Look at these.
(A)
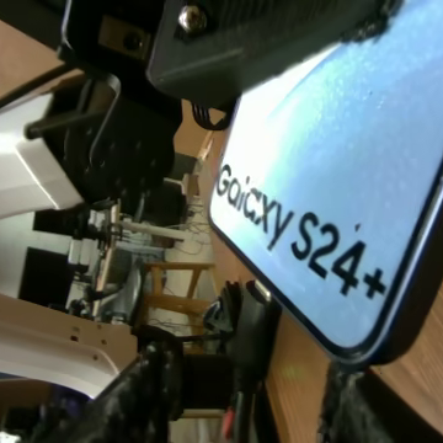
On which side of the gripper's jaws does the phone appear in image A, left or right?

right

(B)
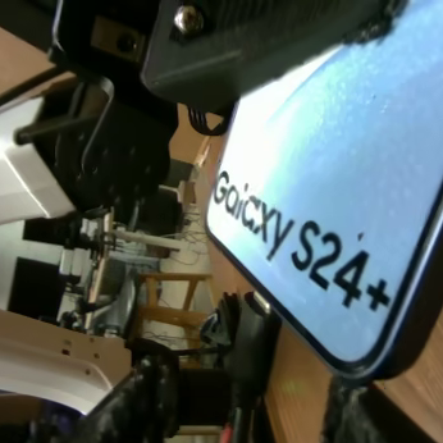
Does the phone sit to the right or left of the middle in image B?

right

